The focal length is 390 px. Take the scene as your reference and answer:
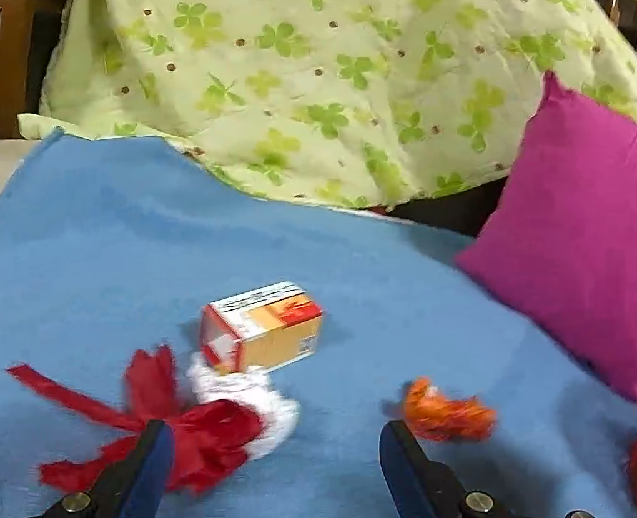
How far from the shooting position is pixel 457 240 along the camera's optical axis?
0.770 m

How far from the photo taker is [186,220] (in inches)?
18.44

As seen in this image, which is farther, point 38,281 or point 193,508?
point 38,281

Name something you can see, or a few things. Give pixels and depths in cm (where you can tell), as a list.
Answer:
- white wad (256, 399): 19.5 cm
- small carton (266, 326): 26.5 cm
- orange wrapper (447, 415): 25.2 cm
- blue blanket (125, 248): 40.1 cm
- red ribbon (175, 430)

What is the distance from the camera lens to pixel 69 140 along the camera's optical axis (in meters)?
0.494

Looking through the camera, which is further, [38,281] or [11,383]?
[38,281]

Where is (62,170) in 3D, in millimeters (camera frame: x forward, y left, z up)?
(444, 350, 141)

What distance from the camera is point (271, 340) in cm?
26.9

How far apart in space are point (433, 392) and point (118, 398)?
231 mm

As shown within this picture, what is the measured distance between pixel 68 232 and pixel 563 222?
0.636 metres

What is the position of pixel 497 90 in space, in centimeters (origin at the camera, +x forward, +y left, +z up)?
(69.4, -37.9, 36.6)

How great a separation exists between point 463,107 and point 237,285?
663 millimetres

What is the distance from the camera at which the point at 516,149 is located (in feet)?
2.285

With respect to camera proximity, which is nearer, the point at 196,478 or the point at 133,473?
the point at 133,473

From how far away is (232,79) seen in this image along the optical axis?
79.2 centimetres

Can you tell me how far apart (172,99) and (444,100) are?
579 mm

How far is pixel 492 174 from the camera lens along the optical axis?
29.56 inches

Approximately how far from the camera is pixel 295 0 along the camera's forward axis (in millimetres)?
796
